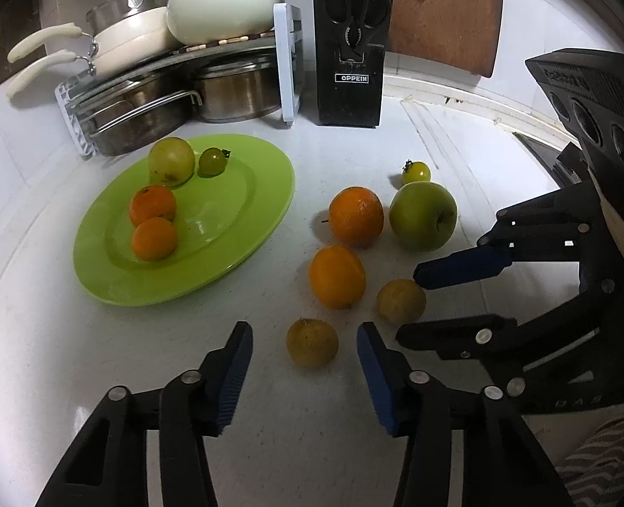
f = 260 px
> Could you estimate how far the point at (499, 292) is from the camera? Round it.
16 cm.
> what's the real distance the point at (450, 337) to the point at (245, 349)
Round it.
9 cm.
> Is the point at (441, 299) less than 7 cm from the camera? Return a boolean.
False
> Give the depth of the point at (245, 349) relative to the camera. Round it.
10 cm.
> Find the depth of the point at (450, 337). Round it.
10 cm.
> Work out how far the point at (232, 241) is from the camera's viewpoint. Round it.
18 cm.
